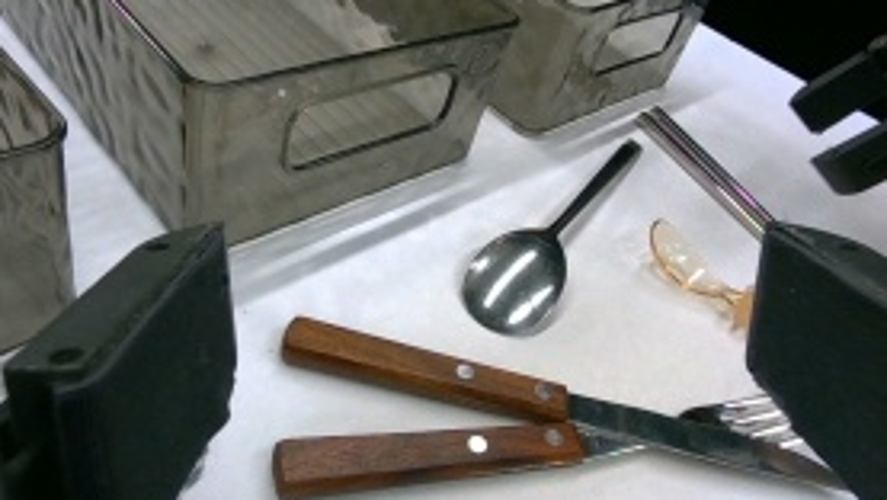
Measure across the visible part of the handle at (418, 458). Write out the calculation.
True size: about 9.7 cm
Edges: (273, 471), (579, 445)
Apparent size = sqrt((579 - 273)^2 + (471 - 445)^2) = 307 px
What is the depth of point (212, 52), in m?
0.36
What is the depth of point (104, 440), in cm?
6.3
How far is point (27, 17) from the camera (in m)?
0.31
